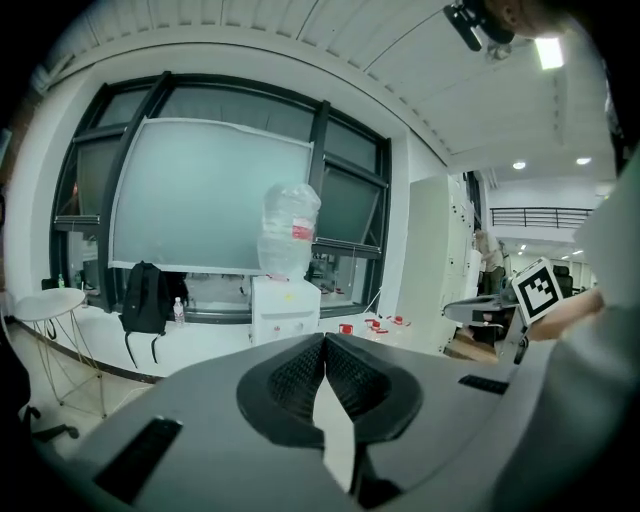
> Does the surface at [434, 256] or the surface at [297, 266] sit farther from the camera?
the surface at [434, 256]
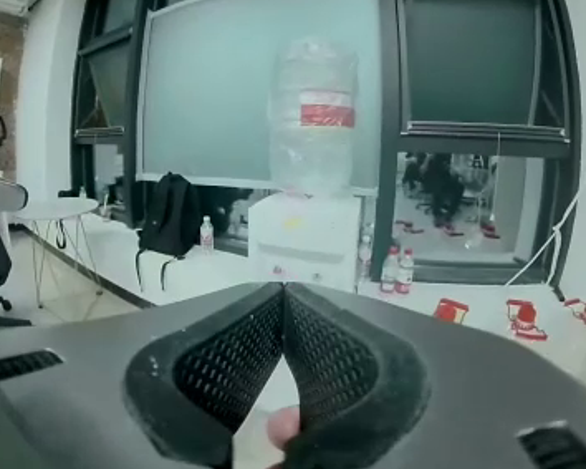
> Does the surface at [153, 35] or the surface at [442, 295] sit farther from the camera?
the surface at [153, 35]
